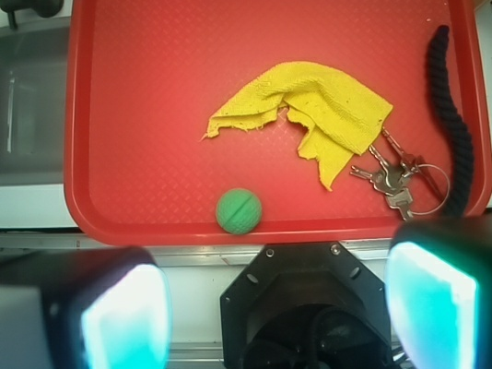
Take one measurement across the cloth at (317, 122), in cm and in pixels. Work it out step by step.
Actual size ≈ 13.8 cm
Edges: (240, 89), (369, 145)
Size in pixels = √((369 - 240)² + (145 - 89)²) = 141 px
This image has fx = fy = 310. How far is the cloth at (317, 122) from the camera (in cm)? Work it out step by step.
Depth = focal length × actual size / size in pixels = 310 × 13.8 / 141 = 30.3 cm
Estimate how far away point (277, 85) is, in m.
0.296
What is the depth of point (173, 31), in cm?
31.1
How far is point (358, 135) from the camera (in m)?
0.298
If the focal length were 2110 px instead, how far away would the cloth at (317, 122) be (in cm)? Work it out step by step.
Depth = focal length × actual size / size in pixels = 2110 × 13.8 / 141 = 206.5 cm
